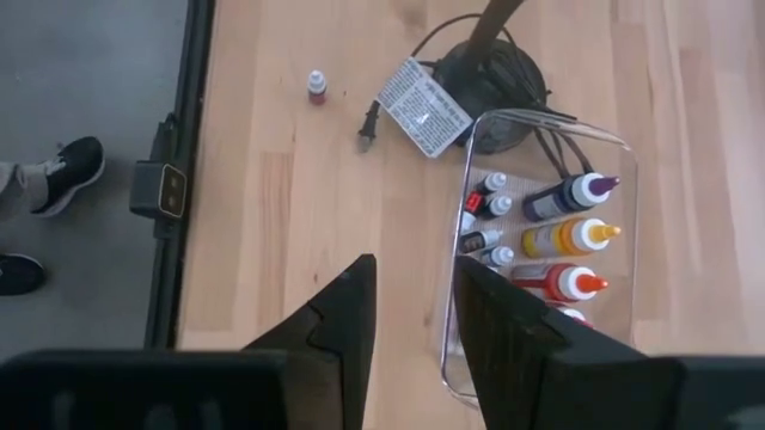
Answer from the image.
To place a cup beside the printed tag at (412,97) on the side away from the bottle at (580,192), should it go left or right of the printed tag at (412,97) in the image? left
In the camera image, which way should you not move to go from the printed tag at (412,97) toward the bottle at (580,192), right or left? left
